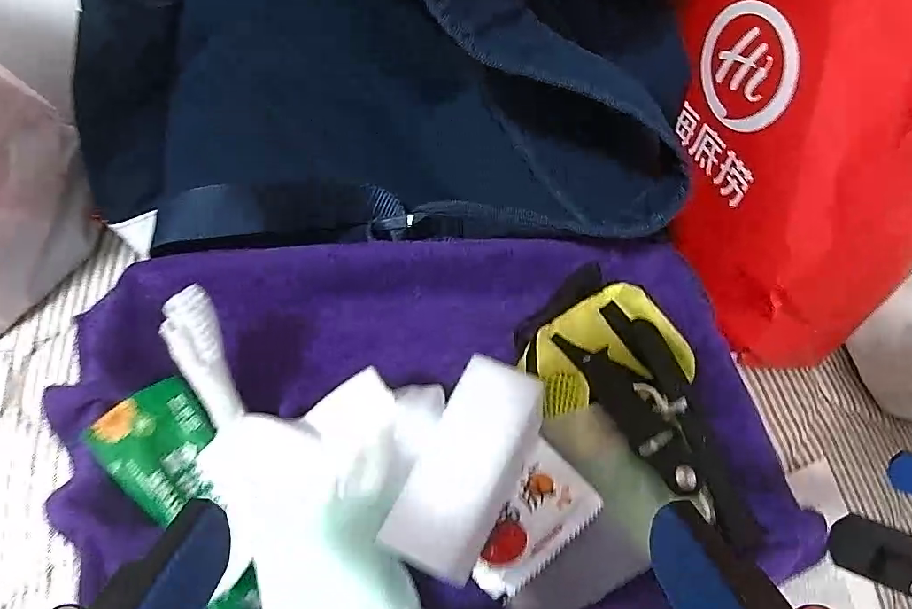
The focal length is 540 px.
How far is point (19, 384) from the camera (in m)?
0.249
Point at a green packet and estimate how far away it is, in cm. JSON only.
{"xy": [146, 440], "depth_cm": 20.7}
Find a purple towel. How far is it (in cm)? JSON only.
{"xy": [308, 316], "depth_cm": 28.7}
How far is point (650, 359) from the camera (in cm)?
27.0
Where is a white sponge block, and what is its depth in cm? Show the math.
Location: (441, 519)
Opposite edges: (418, 567), (516, 369)
Size in the image = √((516 - 418)² + (567 - 369)²) = 221 px
Physical size ≈ 8.0 cm
Depth = focal length × physical size / size in the image = 540 × 8.0 / 221 = 19.5 cm
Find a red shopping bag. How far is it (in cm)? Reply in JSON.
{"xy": [854, 95], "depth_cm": 18.6}
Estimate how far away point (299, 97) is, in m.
0.285
